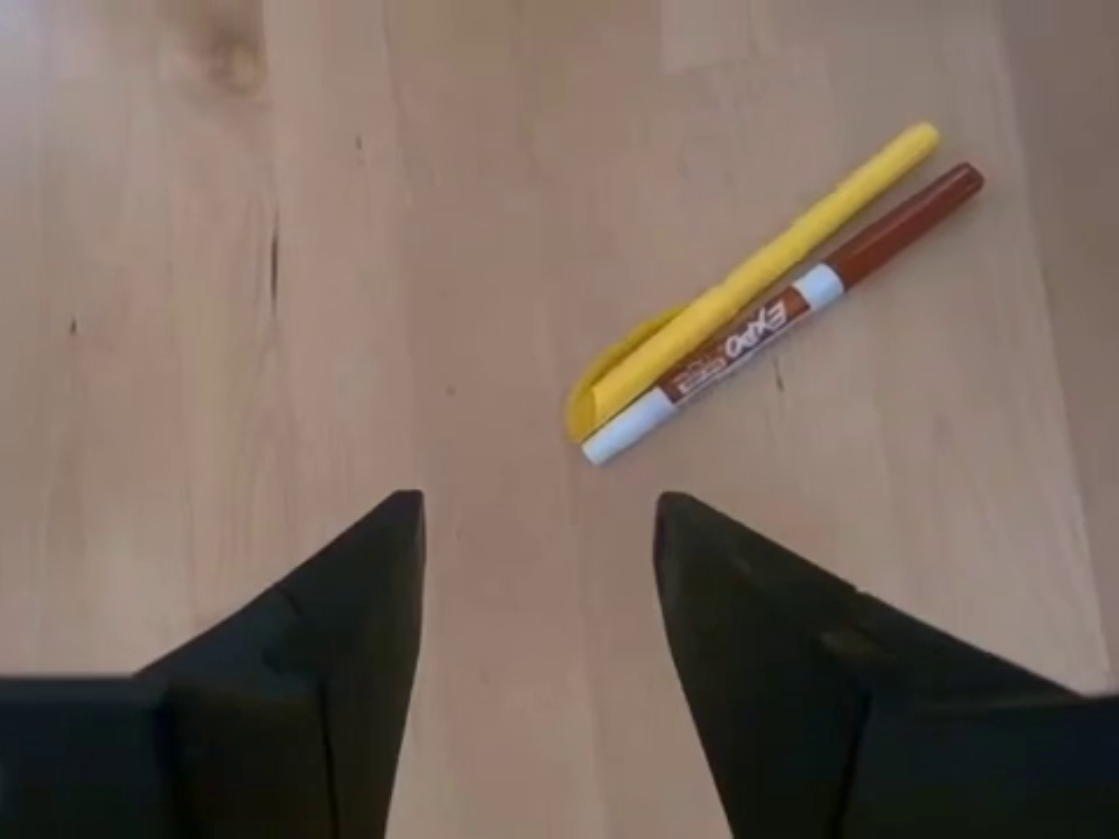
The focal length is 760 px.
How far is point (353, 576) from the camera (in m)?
0.077
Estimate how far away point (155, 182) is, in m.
0.287
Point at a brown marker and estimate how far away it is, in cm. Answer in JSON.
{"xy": [903, 224], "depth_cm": 21.7}
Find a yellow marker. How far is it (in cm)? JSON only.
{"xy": [665, 339], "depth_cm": 22.9}
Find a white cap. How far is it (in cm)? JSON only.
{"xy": [644, 416], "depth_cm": 23.1}
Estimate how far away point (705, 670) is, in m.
0.088
